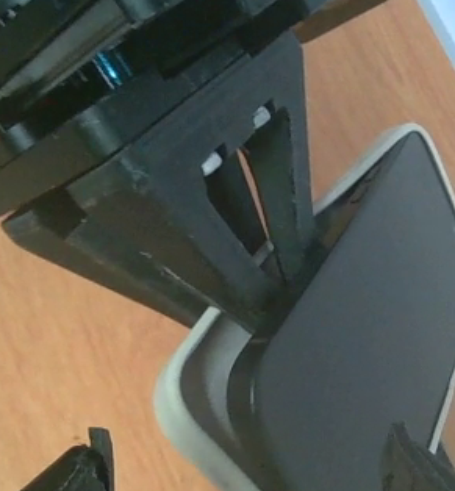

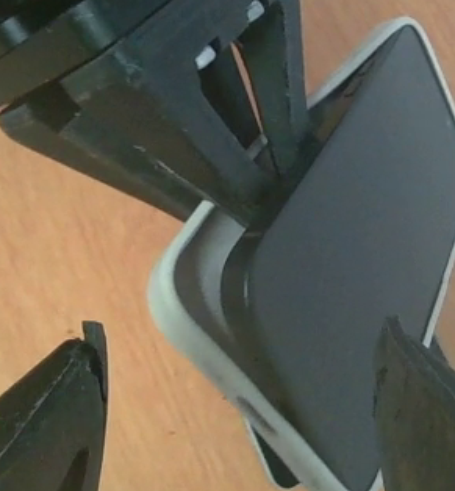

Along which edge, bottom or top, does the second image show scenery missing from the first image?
bottom
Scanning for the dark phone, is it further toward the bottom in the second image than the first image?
no
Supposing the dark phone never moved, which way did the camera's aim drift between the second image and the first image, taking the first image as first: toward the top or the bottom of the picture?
the bottom
